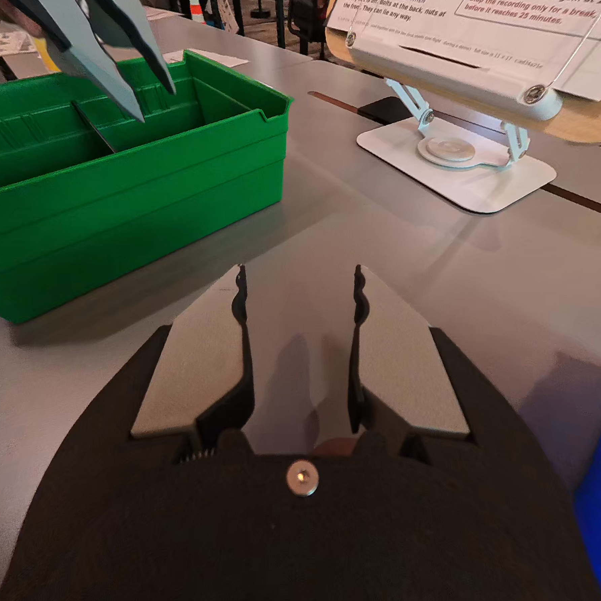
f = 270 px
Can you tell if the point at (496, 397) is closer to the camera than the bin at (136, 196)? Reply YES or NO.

YES

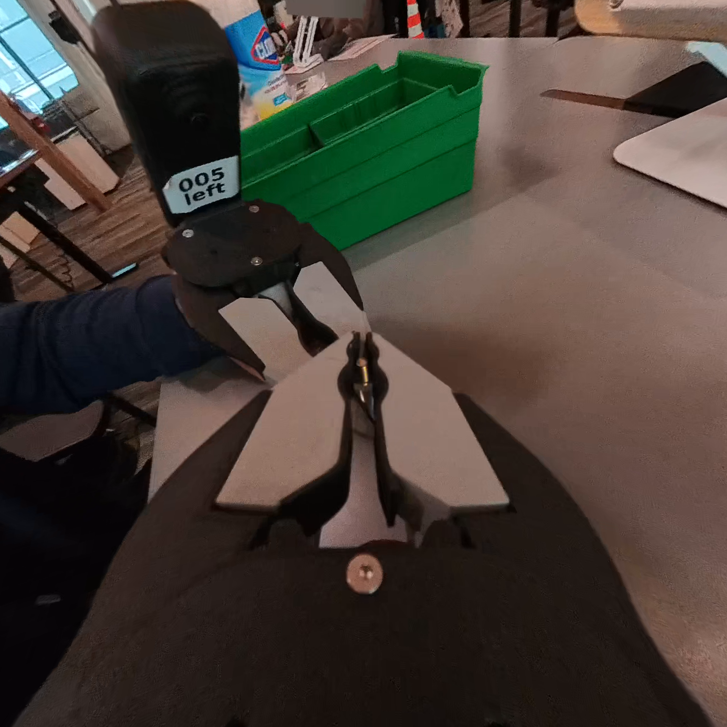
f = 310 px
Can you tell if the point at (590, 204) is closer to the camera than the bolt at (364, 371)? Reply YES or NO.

NO

